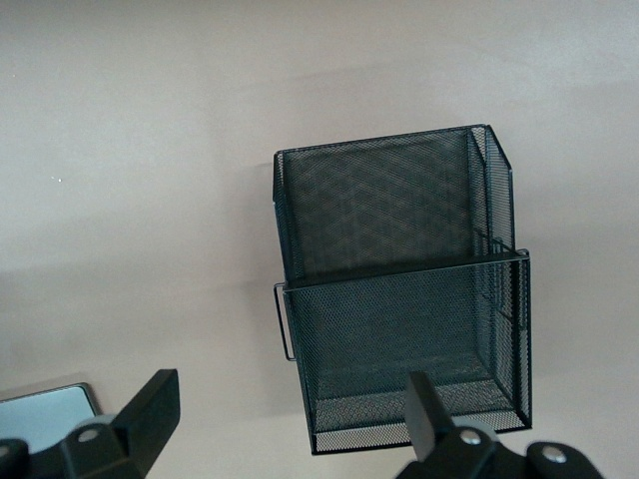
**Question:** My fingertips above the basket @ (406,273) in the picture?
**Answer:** No.

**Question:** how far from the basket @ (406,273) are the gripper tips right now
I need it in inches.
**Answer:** 9.5 inches.

